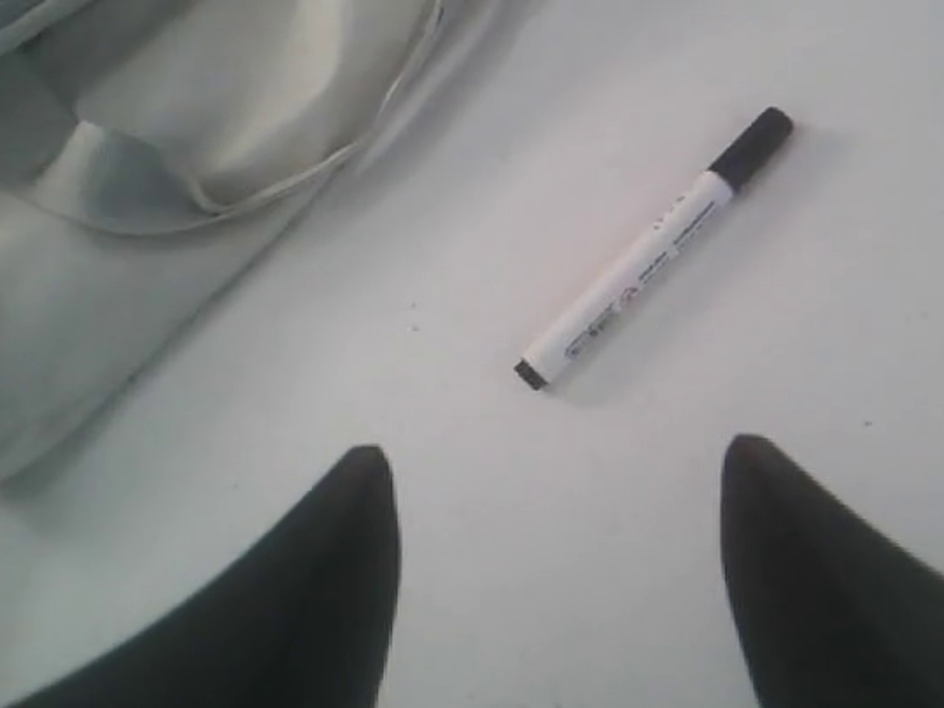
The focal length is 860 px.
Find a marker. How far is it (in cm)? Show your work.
Position in the image: (662, 244)
Edge pixels: (525, 379), (787, 118)
Apparent size = sqrt((787 - 525)**2 + (379 - 118)**2) = 370 px
Real size ~ 13.6 cm
Distance = focal length * real size / apparent size = 860 * 13.6 / 370 = 31.6 cm
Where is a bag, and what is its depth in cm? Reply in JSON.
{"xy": [183, 72], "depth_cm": 36.7}
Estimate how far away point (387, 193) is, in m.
0.362
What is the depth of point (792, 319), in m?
0.302
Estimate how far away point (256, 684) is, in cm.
6.9
